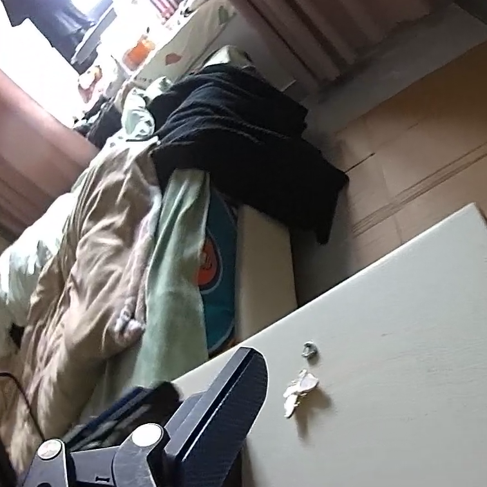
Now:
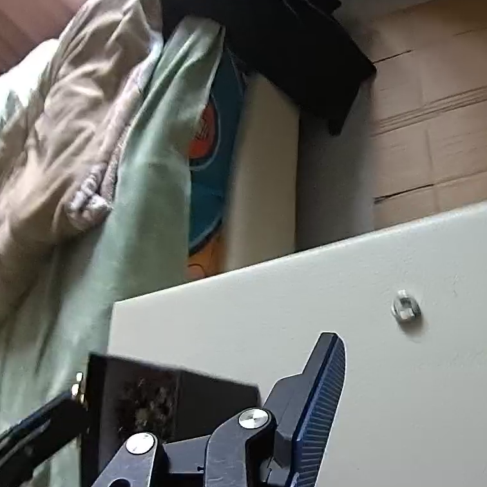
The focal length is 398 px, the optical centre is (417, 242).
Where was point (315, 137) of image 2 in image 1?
[307, 249]
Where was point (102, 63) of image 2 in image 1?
[116, 217]
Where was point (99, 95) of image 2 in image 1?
[119, 243]
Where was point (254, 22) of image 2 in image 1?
[231, 163]
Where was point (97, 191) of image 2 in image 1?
[132, 317]
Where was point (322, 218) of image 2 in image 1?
hidden
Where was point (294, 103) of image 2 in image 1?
[282, 223]
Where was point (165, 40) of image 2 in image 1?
[162, 192]
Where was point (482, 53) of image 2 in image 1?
[432, 140]
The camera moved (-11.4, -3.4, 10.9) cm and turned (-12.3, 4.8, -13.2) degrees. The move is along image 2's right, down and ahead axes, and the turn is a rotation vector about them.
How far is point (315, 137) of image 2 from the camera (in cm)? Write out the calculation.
In image 1: (307, 249)
Lens distortion: too large to triangulate
Estimated depth ≈ 93.6 cm
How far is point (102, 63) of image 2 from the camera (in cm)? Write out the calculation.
In image 1: (116, 217)
Lens distortion: too large to triangulate
Estimated depth ≈ 44.4 cm
